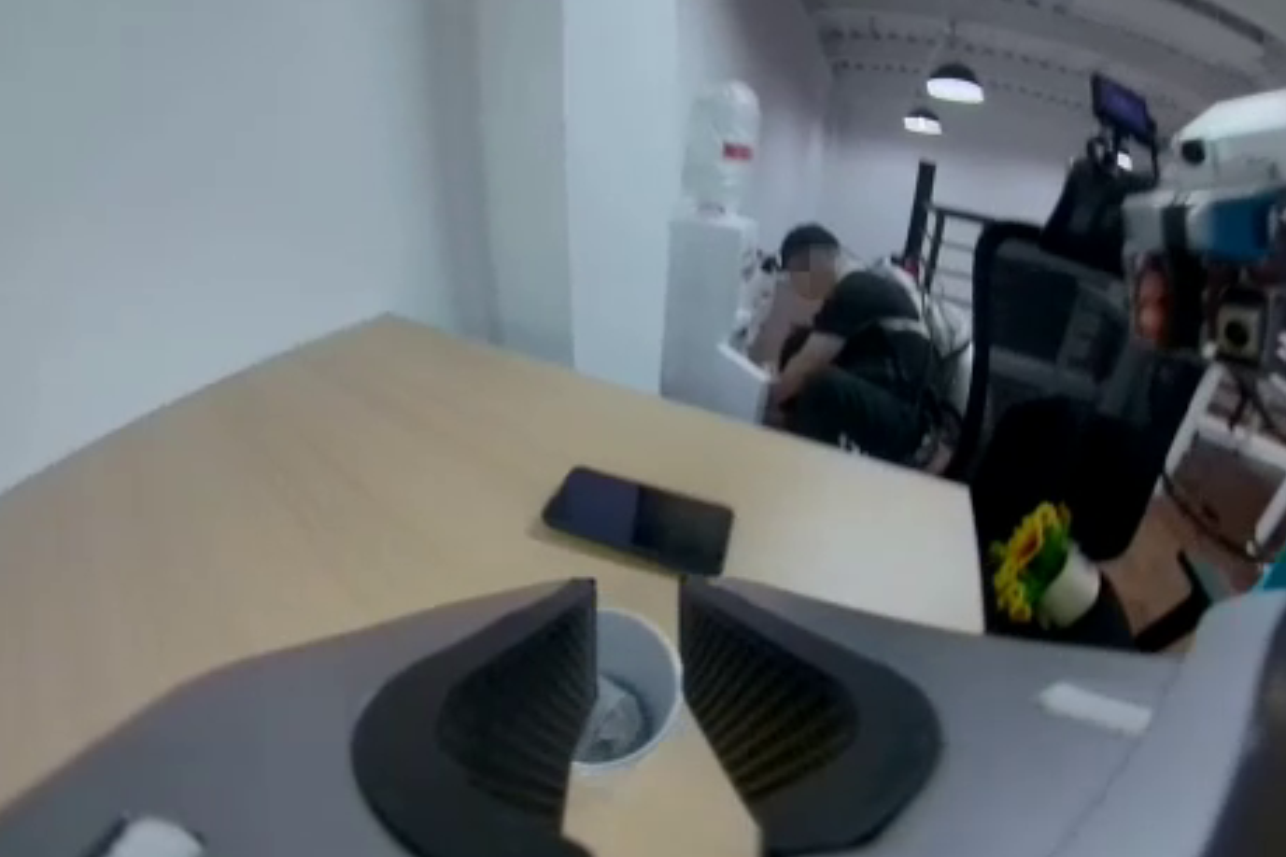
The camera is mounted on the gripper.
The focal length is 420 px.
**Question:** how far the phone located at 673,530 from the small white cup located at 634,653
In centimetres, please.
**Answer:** 14.7 cm

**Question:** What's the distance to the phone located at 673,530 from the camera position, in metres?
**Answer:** Around 0.333 m.

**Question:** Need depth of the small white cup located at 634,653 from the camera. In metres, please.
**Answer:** Looks like 0.191 m.

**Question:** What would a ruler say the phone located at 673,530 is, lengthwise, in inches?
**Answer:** close to 6.0 in

